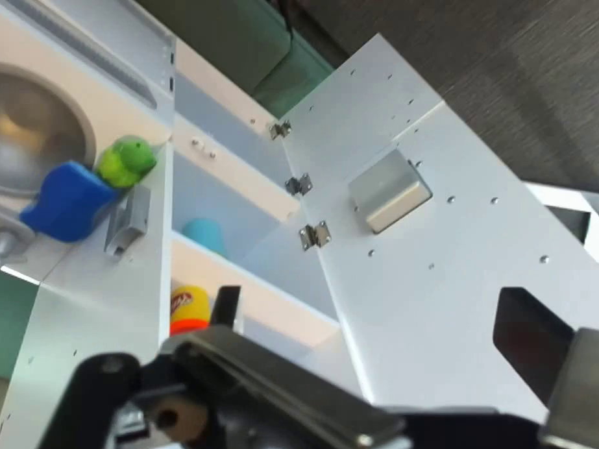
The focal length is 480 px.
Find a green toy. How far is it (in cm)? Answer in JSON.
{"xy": [127, 163], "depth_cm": 51.0}
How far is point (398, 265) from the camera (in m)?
0.575
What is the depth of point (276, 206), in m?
0.721
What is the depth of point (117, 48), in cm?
56.8
